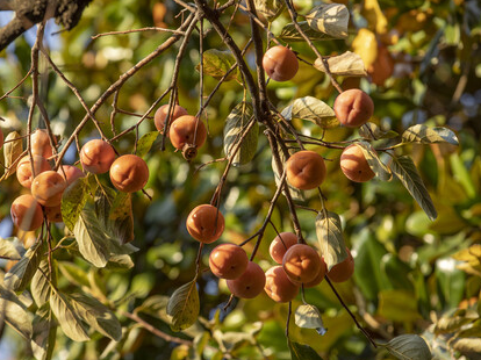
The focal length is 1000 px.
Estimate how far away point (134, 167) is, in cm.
148.4
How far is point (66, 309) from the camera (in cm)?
164.5
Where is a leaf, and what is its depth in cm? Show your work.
Position in the image: (414, 184)
Edges: (396, 157), (435, 218)
Size in pixels = √((435 − 396)² + (218 − 157)²) = 72 px
Physical size ≈ 10.7 cm
Distance = focal length × physical size / size in pixels = 1000 × 10.7 / 72 = 148.6 cm
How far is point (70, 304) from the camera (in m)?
1.656
